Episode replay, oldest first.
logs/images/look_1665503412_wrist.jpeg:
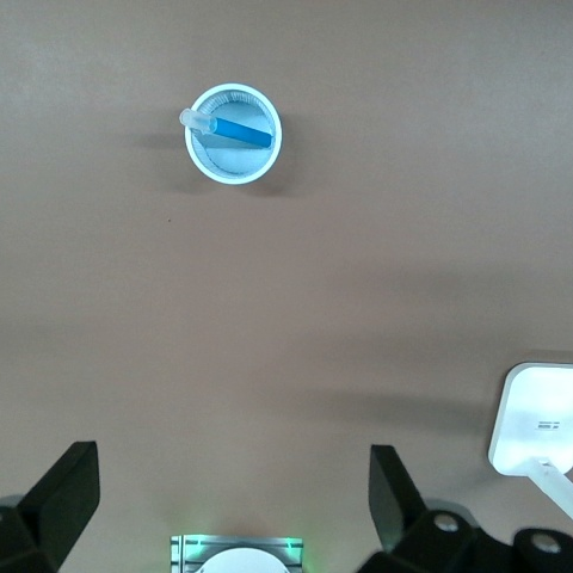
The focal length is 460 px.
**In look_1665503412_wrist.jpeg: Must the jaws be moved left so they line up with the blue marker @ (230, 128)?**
Yes

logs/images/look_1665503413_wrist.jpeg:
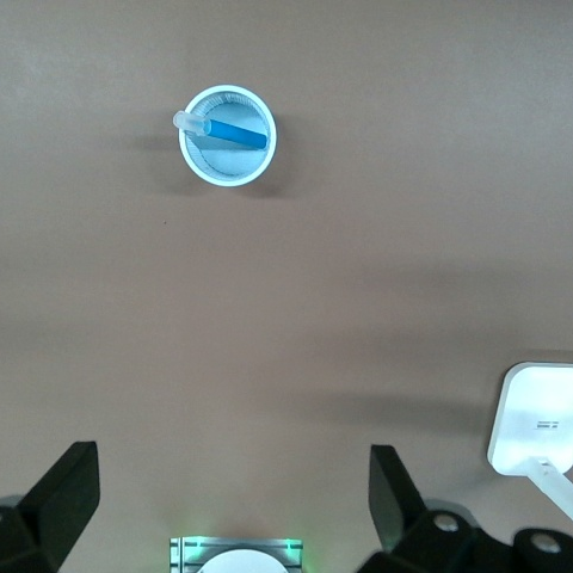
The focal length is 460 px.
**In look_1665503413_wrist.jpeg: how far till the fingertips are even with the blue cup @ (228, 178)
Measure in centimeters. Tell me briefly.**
Estimated 33.6cm.

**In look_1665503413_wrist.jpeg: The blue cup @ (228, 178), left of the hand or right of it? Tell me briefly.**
Easy: left.

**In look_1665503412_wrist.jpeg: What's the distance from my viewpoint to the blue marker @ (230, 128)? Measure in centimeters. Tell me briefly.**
Its depth is about 44.9cm.

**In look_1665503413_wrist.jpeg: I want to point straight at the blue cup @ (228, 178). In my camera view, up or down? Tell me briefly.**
The gripper should go up.

